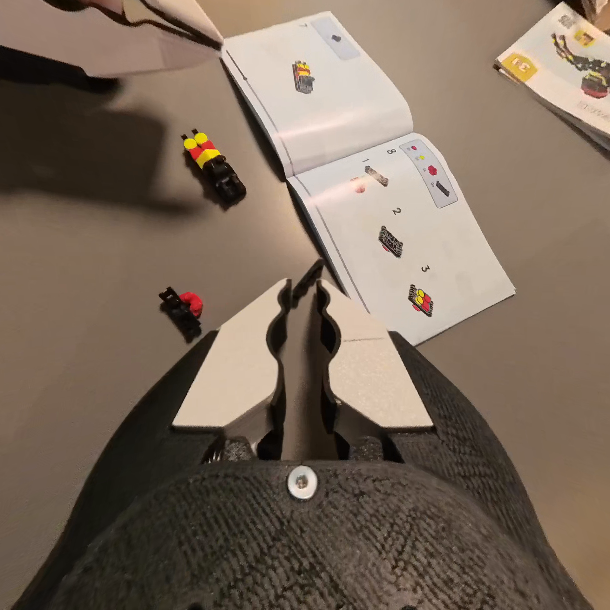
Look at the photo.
Identify the one closer to the camera: the spot at (325, 305) or the spot at (160, 172).
Answer:
the spot at (325, 305)
Say the depth of the open instruction booklet at (363, 165). Report lengths in cm. Roughly is fine.
Answer:
roughly 17 cm
How far does the camera sit from the spot at (220, 405)? Report lengths in cm. Roughly is fine.
Answer:
roughly 7 cm
